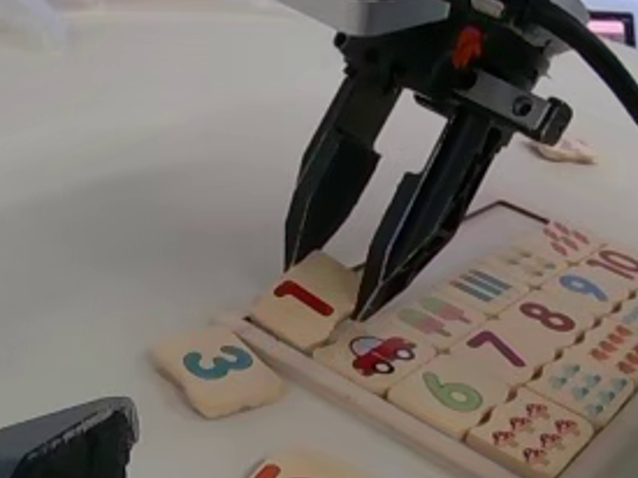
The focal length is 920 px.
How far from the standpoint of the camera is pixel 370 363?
283 millimetres

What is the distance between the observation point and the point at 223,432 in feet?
0.808

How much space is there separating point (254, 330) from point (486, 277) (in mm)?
106

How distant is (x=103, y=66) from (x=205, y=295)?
23.9cm

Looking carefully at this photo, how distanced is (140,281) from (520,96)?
0.137 m

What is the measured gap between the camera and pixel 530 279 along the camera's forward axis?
0.358 meters

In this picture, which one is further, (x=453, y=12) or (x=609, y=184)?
(x=609, y=184)

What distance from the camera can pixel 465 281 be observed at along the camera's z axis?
34.6cm

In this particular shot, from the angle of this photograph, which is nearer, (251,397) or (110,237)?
(251,397)

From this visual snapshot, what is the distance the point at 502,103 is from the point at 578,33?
30 mm

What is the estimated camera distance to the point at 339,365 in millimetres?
279

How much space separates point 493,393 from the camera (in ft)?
0.913

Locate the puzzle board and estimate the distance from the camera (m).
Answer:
(511, 351), 0.303 m

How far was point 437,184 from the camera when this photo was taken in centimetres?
29.1

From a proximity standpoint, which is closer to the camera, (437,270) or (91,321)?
(91,321)

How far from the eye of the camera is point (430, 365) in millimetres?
287

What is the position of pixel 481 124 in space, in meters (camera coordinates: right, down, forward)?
(0.050, -0.035, 0.286)

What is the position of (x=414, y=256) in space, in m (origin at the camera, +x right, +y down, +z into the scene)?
(0.031, 0.006, 0.297)
